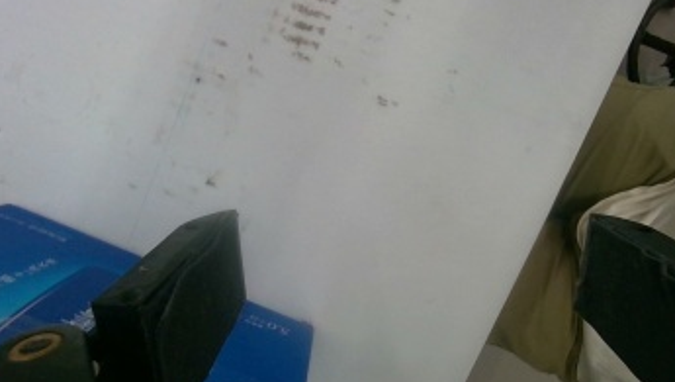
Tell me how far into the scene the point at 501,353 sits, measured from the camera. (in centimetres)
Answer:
98.6 centimetres.
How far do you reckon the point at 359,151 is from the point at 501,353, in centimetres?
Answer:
86.7 centimetres.
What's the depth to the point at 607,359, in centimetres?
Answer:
40.5 centimetres.
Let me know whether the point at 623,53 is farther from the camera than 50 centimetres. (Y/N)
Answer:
N.
